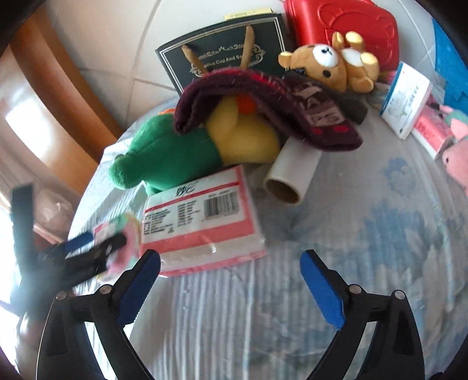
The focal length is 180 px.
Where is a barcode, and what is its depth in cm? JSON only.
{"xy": [222, 204], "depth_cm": 15.2}
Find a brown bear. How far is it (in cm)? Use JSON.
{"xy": [330, 67], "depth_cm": 19.5}
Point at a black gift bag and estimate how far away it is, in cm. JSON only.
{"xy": [222, 49], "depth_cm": 26.6}
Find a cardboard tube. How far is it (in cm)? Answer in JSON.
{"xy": [292, 178], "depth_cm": 16.1}
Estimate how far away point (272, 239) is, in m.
0.176
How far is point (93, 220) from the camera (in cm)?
28.2
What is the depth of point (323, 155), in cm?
20.7
